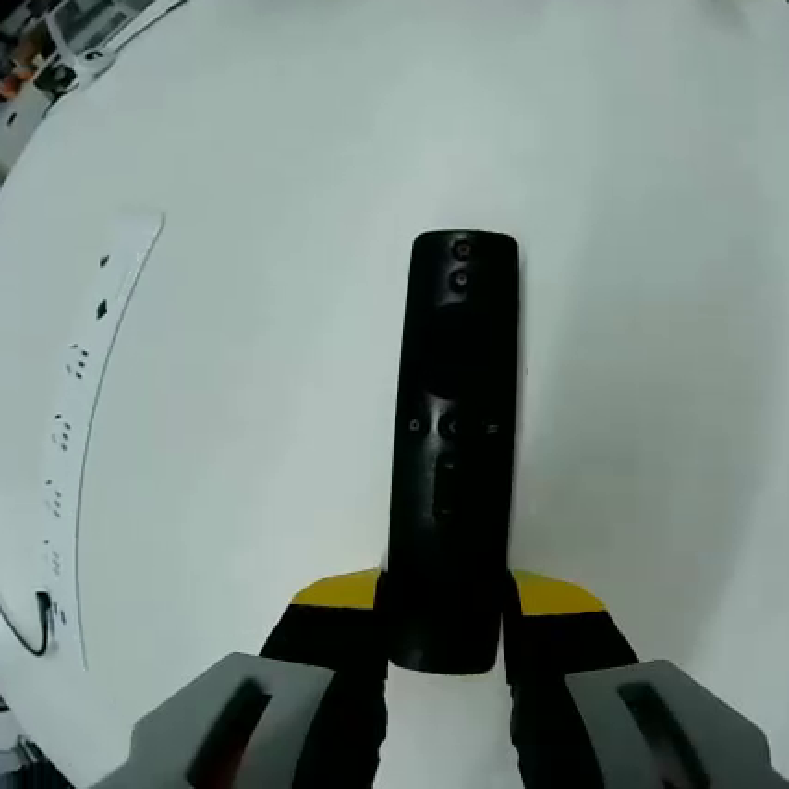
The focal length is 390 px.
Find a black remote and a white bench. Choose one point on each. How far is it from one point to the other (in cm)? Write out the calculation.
Black remote: pixel (455, 438), depth: about 10.9 cm
White bench: pixel (710, 327), depth: about 13.7 cm
Offset in the image plane: about 11.4 cm
Depth offset = 13.7 - 10.9 = 2.8 cm
Distance = sqrt(offset in the image plane^2 + depth offset^2) = sqrt(11.4^2 + 2.8^2) = 11.7 cm
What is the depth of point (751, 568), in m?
0.120
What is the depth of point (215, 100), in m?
0.176
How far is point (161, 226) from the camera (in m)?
0.160
